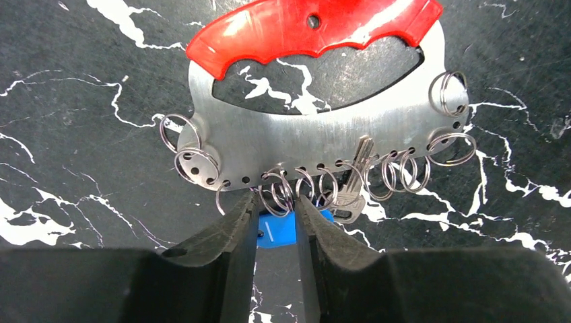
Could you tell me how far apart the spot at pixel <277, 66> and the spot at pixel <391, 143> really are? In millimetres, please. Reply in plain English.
Going straight from the spot at pixel <277, 66> to the spot at pixel <391, 143> covers 73 millimeters.

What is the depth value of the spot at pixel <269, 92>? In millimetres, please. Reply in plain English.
The distance from the camera to the spot at pixel <269, 92> is 144 millimeters.

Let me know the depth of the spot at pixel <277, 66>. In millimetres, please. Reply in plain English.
The range from the camera to the spot at pixel <277, 66> is 140 millimeters.

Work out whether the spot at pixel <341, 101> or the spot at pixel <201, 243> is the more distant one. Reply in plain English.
Of the pair the spot at pixel <341, 101> and the spot at pixel <201, 243>, the one farther out is the spot at pixel <341, 101>.

